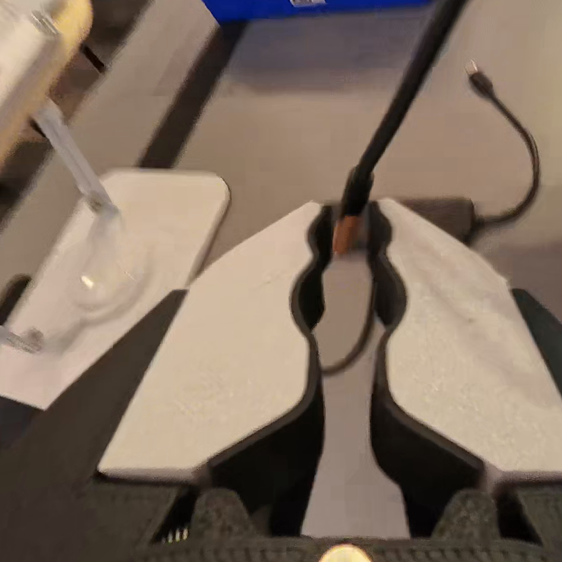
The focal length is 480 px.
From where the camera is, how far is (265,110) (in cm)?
46.7

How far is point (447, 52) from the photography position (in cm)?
40.4

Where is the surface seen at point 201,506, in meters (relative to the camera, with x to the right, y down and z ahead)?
(-0.008, 0.027, 0.063)

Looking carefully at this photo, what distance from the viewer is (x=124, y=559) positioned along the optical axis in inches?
2.34

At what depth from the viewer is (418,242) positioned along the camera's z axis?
104 mm

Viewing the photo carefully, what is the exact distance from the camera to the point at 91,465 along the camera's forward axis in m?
0.07

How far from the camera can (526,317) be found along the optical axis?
0.08m

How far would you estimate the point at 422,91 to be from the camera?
15.54 inches

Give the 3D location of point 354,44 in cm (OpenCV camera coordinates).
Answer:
(8.0, -24.2, 45.9)

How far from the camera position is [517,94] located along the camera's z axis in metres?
0.35

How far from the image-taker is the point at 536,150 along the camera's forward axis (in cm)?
32.4
